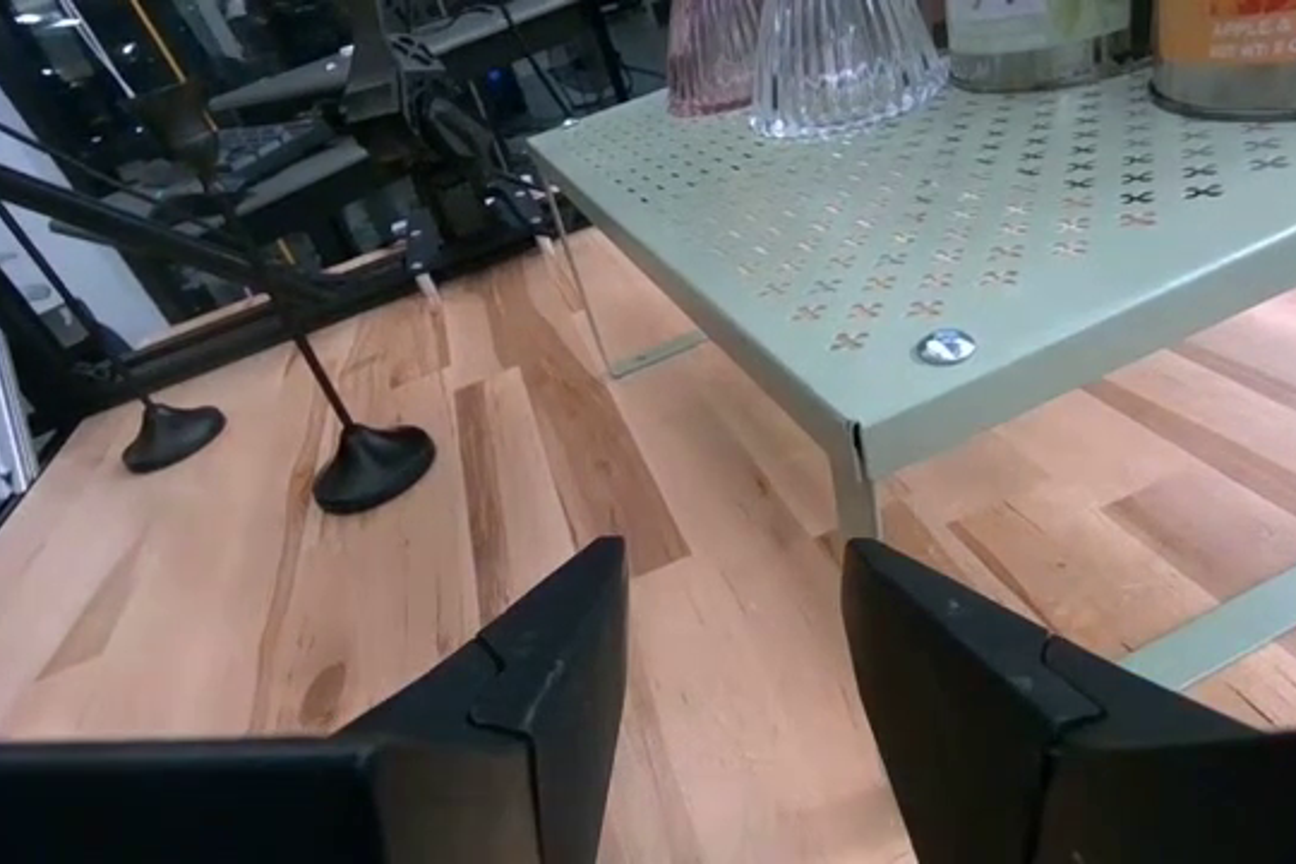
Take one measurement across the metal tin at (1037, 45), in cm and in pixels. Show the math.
Actual size ≈ 5.1 cm
Edges: (951, 45), (1131, 45)
Size in pixels = 1131 - 951 = 180 px
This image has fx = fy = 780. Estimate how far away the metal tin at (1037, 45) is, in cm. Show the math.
Depth = focal length × actual size / size in pixels = 780 × 5.1 / 180 = 22.1 cm
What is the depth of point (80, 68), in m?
2.872
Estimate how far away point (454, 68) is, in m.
1.118
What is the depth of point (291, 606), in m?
0.355
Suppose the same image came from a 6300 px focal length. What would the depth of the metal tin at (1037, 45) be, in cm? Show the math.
Depth = focal length × actual size / size in pixels = 6300 × 5.1 / 180 = 178.5 cm
